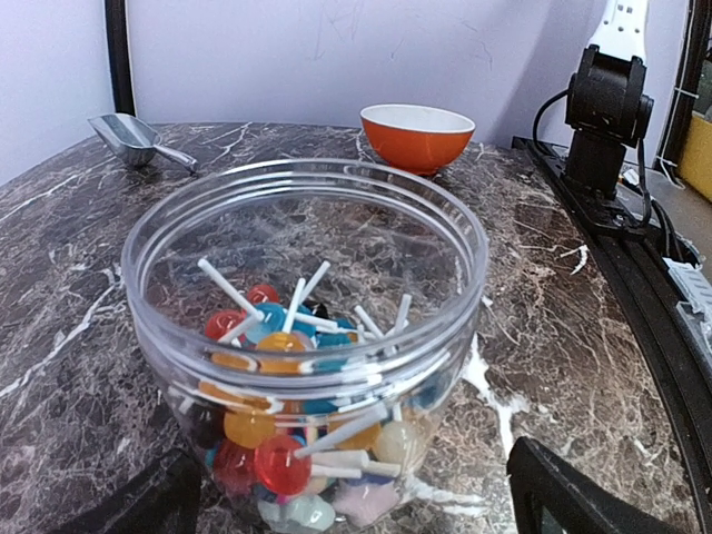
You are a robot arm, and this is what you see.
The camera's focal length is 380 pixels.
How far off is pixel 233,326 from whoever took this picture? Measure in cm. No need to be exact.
It's about 12 cm away.
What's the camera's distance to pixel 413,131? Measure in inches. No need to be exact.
Around 13 in.
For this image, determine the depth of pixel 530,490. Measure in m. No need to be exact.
Roughly 0.08 m.
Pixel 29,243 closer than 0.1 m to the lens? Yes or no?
No
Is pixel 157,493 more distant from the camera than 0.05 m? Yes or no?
Yes
